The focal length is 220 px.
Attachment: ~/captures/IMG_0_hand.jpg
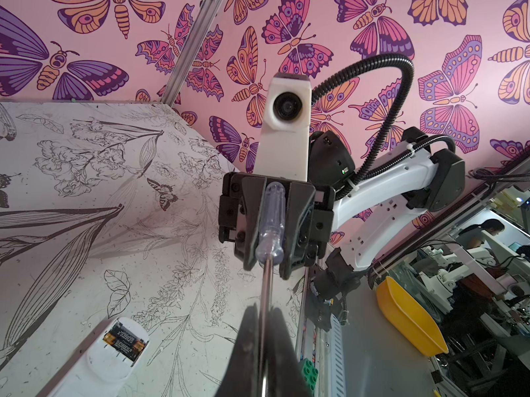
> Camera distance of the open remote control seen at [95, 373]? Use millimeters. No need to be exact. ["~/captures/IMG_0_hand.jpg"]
Roughly 242 millimetres.
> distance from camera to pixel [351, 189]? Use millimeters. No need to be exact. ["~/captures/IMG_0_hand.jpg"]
Roughly 302 millimetres.
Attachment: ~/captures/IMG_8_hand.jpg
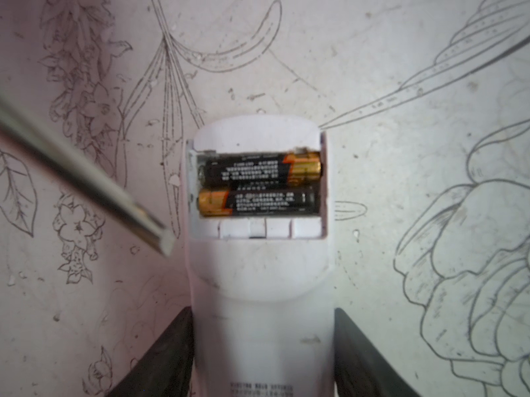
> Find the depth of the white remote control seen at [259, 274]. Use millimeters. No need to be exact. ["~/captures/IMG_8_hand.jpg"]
Roughly 75 millimetres.
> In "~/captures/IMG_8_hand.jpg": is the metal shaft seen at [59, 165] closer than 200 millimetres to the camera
Yes.
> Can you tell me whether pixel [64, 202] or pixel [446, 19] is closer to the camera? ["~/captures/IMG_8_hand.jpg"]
Pixel [446, 19].
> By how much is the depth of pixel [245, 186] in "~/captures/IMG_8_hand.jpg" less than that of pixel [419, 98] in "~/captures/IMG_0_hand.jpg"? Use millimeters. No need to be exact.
590 millimetres.
